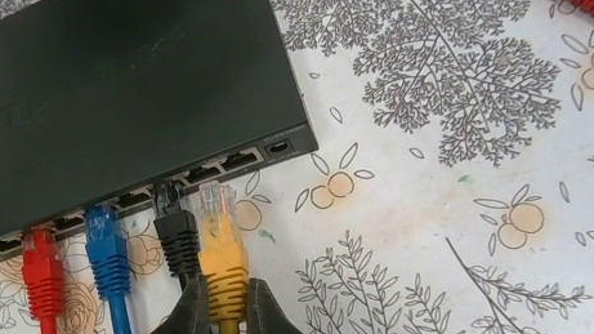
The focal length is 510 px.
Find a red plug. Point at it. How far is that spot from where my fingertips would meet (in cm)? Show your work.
Where the fingertips would meet: at (230, 292), depth ≈ 14.9 cm
Red plug: at (41, 259), depth ≈ 19.6 cm
Ahead = object depth − fingertip depth = 19.6 − 14.9 = 4.7 cm
Right of the fingertips ≈ -7.3 cm
Down from the fingertips ≈ -0.7 cm
Total distance = √(ahead² + right² + down²) = √(4.7² + (-7.3)² + (-0.7)²) = 8.7 cm
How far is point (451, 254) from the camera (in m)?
0.166
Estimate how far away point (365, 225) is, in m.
0.177
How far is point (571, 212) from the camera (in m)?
0.158
